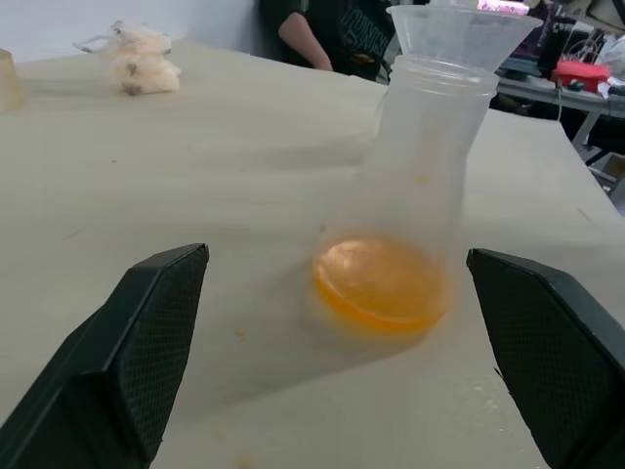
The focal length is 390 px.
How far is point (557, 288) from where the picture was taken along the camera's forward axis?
0.071 metres

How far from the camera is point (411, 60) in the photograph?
0.494 ft

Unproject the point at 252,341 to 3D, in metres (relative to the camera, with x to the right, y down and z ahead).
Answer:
(-0.028, 0.051, 0.189)

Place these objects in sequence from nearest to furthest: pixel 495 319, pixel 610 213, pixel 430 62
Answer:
pixel 495 319
pixel 430 62
pixel 610 213

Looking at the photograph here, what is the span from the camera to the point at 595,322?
63mm

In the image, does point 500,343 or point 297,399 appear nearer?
point 500,343

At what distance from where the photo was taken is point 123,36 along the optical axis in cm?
46.3

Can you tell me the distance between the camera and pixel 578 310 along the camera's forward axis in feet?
0.215

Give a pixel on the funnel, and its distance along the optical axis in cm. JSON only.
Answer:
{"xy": [460, 34], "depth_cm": 13.8}

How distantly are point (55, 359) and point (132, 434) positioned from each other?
0.056 feet

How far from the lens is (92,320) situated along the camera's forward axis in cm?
6.5

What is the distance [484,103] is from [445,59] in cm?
2.6

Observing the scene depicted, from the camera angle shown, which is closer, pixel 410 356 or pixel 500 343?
pixel 500 343

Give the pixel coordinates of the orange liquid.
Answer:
(380, 284)

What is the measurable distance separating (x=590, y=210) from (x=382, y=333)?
32.9cm

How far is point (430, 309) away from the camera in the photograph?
0.674 feet

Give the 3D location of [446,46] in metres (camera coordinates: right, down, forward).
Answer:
(0.051, -0.071, 0.142)

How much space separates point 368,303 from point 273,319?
5.1cm

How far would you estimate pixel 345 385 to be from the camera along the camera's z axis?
6.91 inches
